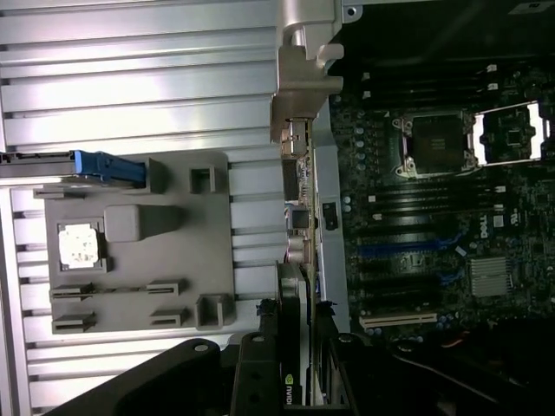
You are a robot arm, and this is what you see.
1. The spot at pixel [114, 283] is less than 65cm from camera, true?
yes
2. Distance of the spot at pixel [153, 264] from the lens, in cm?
40.6
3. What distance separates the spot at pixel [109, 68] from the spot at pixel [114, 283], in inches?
10.2
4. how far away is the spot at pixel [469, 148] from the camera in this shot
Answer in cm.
38.8
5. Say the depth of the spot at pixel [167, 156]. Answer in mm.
406
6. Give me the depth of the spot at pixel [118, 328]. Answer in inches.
16.0
